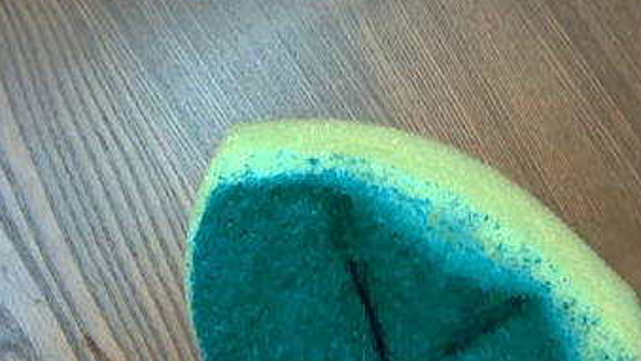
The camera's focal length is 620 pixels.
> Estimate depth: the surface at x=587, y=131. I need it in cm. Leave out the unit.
36.3
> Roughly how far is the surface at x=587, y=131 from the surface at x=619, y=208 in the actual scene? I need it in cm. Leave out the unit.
5.1
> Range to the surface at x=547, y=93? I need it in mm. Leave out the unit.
365
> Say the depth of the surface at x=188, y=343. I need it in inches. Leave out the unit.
12.6
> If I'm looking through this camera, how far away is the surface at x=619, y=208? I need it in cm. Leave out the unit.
35.7
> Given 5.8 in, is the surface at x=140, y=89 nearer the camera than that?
Nope.
